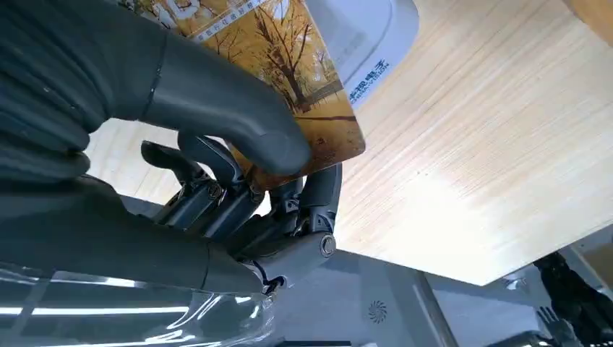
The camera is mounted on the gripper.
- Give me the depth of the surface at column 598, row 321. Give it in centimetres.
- 153 cm
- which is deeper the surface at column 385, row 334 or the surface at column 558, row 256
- the surface at column 558, row 256
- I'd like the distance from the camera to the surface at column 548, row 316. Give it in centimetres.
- 156 cm
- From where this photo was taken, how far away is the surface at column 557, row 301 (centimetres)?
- 160 cm
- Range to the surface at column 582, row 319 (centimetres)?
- 153 cm
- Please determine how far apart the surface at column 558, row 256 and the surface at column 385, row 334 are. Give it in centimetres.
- 125 cm
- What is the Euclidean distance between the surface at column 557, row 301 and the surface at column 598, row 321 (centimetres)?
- 17 cm
